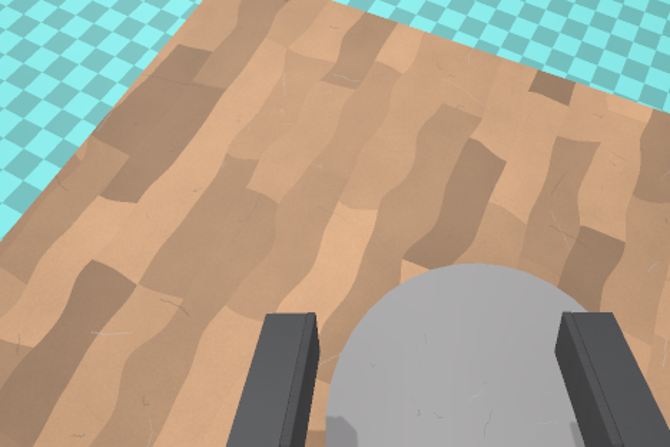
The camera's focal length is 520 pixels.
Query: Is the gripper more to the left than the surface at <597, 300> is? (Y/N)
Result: Y
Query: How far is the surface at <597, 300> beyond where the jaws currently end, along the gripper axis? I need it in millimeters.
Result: 30 millimeters
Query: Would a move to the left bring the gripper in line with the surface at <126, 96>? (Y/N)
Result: Y
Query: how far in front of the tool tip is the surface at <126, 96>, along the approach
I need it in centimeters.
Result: 9.6 centimeters
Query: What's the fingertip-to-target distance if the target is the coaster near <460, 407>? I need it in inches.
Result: 1.2 inches
